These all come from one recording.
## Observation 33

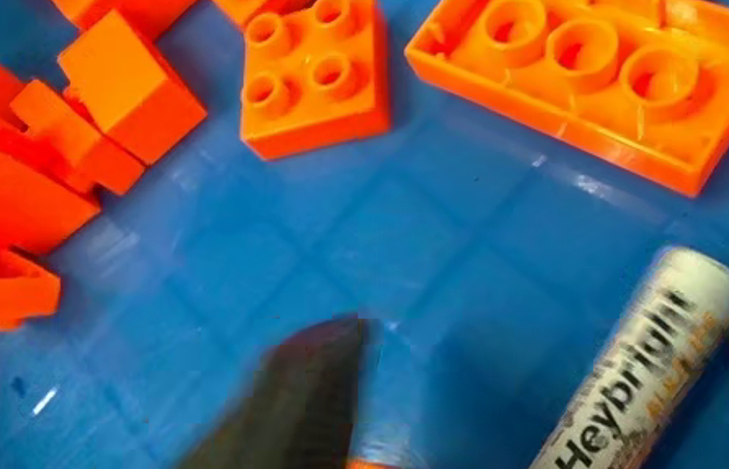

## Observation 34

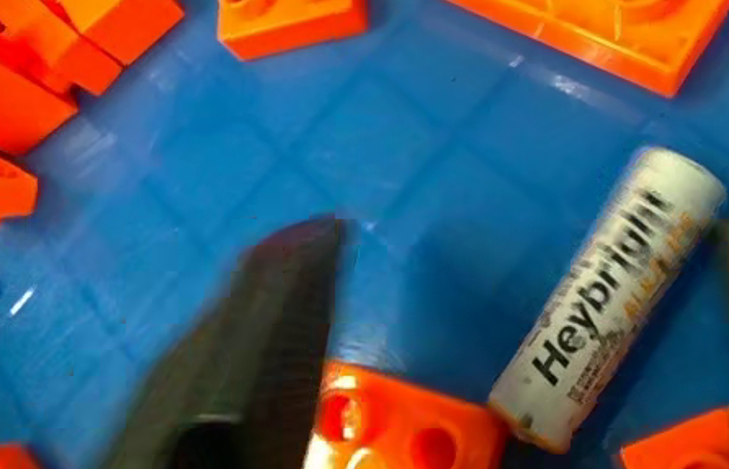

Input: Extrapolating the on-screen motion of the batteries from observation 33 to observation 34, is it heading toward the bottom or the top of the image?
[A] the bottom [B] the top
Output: B
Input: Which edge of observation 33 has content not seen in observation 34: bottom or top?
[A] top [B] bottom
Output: A
